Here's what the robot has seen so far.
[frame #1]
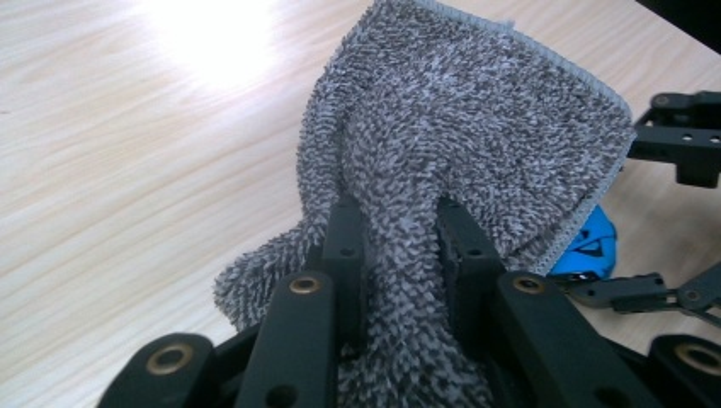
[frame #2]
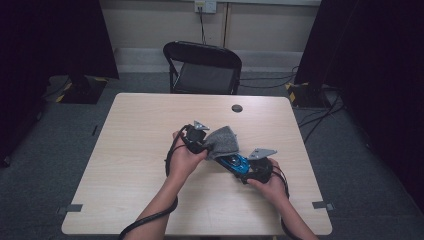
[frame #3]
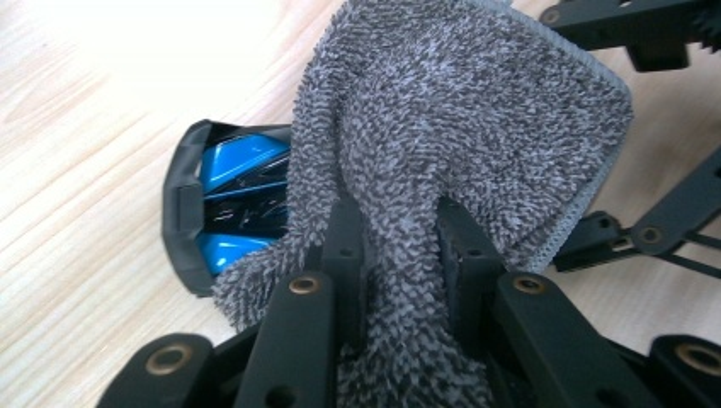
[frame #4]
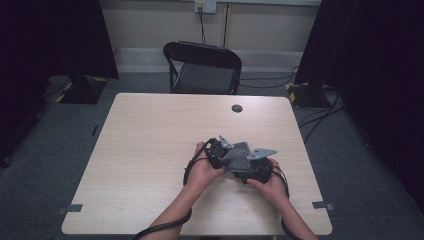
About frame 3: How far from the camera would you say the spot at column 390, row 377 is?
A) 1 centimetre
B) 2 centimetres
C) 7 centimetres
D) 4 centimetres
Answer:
C) 7 centimetres
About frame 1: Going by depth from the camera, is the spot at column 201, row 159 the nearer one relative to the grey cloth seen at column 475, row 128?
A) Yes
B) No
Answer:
B) No
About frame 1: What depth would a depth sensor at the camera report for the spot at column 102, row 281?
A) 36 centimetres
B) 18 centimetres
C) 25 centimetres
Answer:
B) 18 centimetres
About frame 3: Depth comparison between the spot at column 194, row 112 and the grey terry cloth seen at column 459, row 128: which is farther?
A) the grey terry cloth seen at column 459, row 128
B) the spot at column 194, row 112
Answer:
B) the spot at column 194, row 112
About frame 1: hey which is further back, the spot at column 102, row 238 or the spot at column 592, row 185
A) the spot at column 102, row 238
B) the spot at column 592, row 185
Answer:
A) the spot at column 102, row 238
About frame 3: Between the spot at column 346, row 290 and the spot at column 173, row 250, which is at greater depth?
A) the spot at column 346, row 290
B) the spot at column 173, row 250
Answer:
B) the spot at column 173, row 250
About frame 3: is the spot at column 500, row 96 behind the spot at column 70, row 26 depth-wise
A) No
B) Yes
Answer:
A) No
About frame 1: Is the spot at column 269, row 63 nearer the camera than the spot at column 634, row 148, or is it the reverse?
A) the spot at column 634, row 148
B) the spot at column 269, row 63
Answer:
A) the spot at column 634, row 148
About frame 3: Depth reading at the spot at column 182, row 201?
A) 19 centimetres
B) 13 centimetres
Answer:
B) 13 centimetres
